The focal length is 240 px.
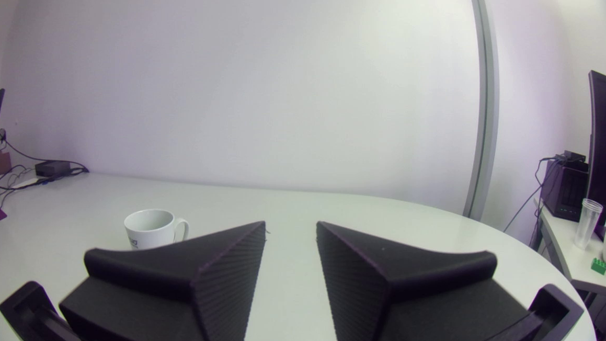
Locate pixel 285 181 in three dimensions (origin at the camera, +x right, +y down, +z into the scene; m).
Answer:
(-0.058, 0.036, 0.810)

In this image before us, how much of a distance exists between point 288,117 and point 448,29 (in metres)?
0.722

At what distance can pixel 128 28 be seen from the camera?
666 mm

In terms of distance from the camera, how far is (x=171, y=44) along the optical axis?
27.35 inches

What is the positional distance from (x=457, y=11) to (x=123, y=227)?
1321 millimetres

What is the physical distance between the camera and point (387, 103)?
0.750 m

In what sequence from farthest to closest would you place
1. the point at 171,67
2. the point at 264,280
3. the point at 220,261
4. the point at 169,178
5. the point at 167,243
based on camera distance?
1. the point at 169,178
2. the point at 171,67
3. the point at 264,280
4. the point at 167,243
5. the point at 220,261

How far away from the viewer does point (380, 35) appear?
696 mm

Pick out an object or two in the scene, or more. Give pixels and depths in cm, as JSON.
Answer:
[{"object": "cup", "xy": [149, 234], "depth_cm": 26.3}]

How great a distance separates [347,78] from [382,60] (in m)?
0.142

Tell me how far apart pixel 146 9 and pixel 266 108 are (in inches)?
27.48

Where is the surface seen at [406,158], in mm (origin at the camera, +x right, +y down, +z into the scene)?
(364, -40, 792)

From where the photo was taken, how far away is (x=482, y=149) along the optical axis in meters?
0.555

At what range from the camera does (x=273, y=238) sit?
479 mm

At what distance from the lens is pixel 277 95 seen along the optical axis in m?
0.746

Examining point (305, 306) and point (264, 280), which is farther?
point (264, 280)

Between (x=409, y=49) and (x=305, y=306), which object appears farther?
(x=409, y=49)

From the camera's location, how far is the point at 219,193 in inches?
28.51
